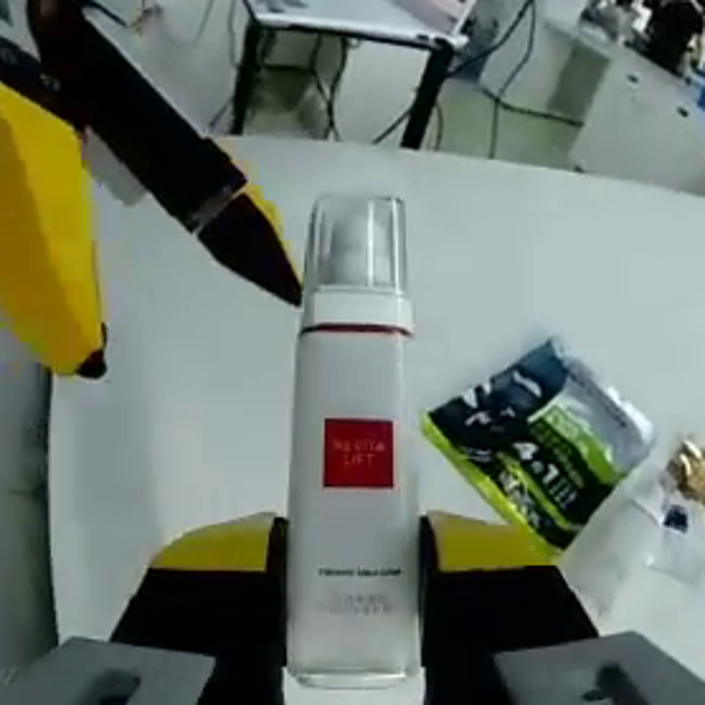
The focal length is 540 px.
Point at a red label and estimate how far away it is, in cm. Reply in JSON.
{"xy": [356, 445], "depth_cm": 11.1}
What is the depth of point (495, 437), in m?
0.314
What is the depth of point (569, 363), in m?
0.386
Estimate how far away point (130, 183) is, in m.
0.186
